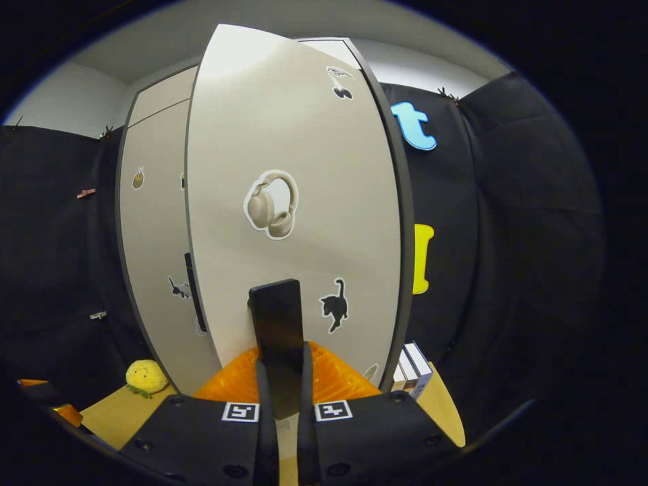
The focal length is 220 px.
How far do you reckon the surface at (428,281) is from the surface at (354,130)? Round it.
roughly 61 centimetres

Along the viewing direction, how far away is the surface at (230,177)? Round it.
Maybe 10 centimetres.

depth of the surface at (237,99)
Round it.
Close to 10 centimetres.

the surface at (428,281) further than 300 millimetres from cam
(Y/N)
Y

